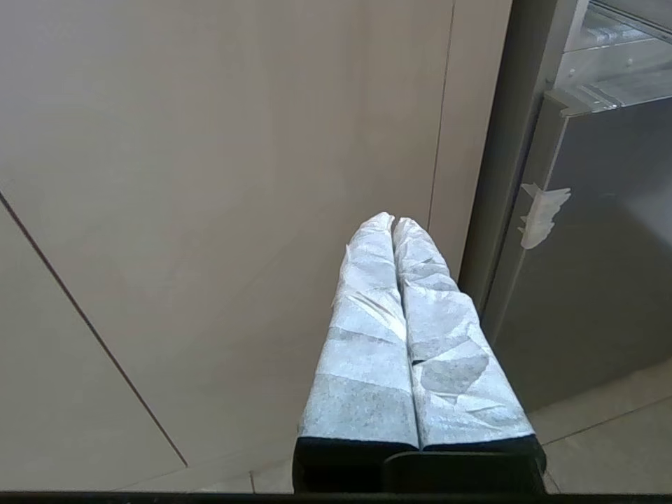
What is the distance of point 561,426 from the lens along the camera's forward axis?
106.6 centimetres

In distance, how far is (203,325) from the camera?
701 millimetres

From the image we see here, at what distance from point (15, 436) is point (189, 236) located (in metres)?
0.491

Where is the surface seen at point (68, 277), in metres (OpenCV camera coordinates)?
(-0.335, 0.032, 0.578)

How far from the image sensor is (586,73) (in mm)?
540

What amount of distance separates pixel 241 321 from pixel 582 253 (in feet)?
1.751

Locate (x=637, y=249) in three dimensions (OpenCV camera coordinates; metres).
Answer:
(0.492, -0.004, 0.723)

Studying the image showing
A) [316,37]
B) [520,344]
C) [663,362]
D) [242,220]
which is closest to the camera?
[316,37]

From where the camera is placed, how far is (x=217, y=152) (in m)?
0.520

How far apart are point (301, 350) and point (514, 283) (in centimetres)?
37.7

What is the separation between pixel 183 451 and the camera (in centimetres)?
93.4

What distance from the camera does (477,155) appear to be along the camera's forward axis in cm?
61.8

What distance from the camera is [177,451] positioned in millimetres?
929

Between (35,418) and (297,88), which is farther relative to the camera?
(35,418)

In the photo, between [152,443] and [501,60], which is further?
[152,443]

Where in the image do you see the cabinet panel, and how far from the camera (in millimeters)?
(184, 175), 528 millimeters

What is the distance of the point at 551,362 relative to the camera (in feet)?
3.028

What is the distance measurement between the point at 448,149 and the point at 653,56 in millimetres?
272
